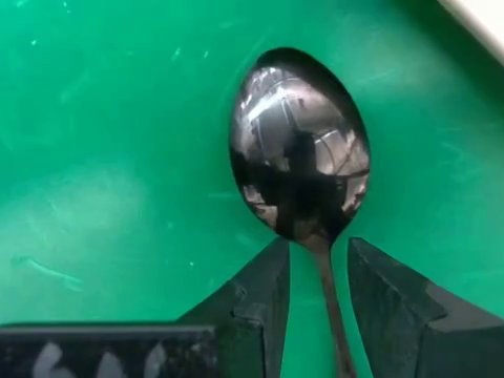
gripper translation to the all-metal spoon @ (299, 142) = Left by 7 millimeters, up by 36 millimeters, back by 3 millimeters.
